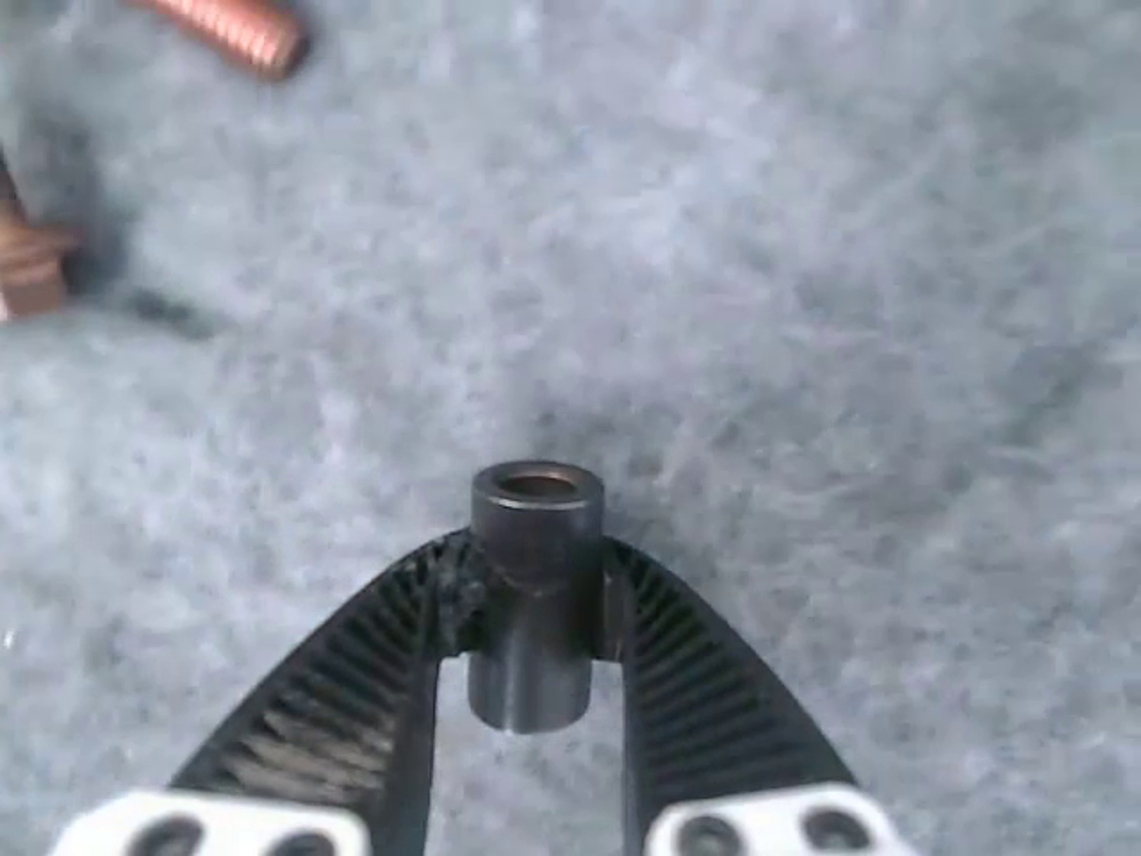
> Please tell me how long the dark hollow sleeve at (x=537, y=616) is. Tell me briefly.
About 3.8 centimetres, I think.
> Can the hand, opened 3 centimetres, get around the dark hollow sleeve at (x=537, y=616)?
yes
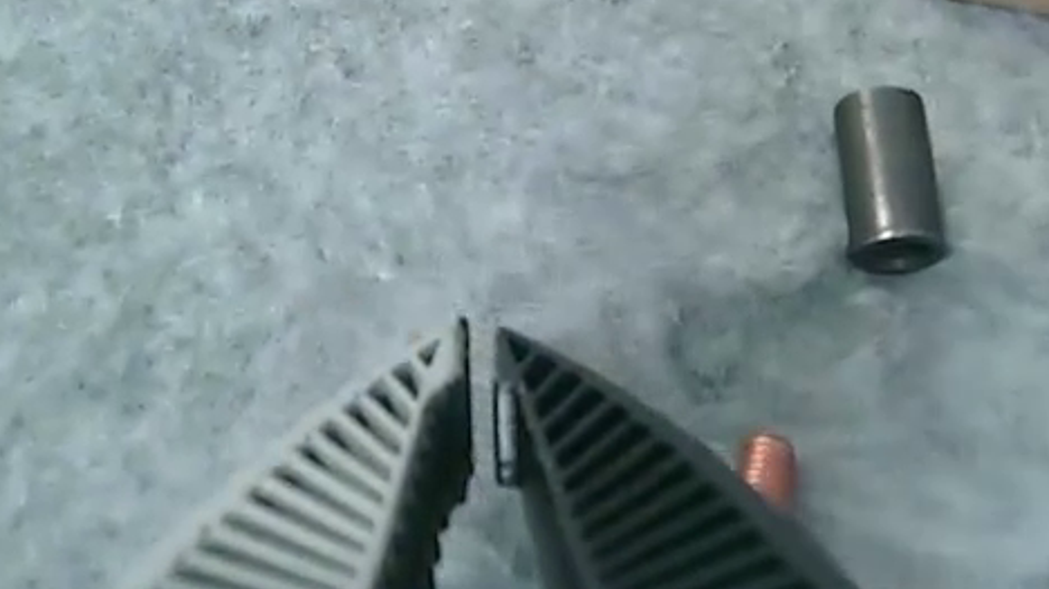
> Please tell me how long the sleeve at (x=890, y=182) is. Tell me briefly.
About 3.4 centimetres, I think.
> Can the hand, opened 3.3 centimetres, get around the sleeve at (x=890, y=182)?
yes
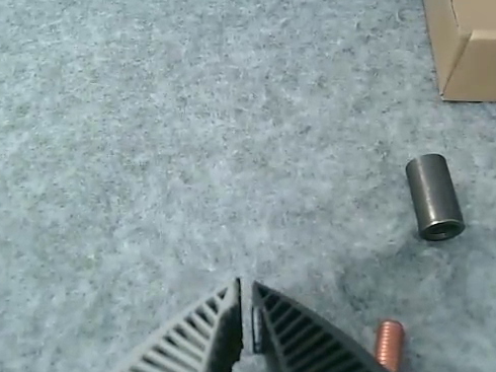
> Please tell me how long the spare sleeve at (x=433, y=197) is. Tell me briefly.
About 3.5 centimetres, I think.
